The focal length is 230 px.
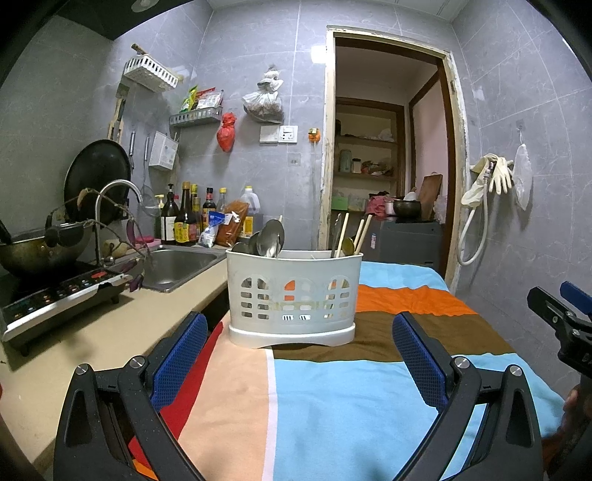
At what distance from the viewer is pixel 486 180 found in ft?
2.38

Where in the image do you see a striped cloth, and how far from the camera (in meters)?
[333,400], 0.190 meters

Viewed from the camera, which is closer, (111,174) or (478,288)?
(111,174)

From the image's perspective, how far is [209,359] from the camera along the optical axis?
0.25 metres

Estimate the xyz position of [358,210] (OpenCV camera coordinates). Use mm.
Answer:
(609, -389, 2190)

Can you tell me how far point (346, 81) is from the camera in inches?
73.46

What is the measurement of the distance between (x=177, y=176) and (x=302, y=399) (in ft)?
3.73

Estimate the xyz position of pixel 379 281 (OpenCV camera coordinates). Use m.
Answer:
(0.217, 0.083, 0.569)

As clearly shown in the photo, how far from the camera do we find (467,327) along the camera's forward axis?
1.050 feet

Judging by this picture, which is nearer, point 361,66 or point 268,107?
point 268,107

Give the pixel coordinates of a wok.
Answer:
[33, 252]

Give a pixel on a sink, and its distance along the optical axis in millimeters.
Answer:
(178, 265), 807 millimeters

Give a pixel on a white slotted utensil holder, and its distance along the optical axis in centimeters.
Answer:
(294, 296), 27.9 centimeters

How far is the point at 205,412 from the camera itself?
15.9 centimetres

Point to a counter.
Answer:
(93,333)

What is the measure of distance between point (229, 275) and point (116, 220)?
695 mm

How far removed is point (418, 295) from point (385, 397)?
1.191 ft

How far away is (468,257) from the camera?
941 mm

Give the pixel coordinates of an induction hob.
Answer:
[56,300]

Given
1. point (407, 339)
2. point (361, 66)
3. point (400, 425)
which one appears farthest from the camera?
point (361, 66)

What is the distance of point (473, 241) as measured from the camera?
92.1 centimetres

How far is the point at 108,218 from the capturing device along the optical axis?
1.933 feet

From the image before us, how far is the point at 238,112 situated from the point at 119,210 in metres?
0.71
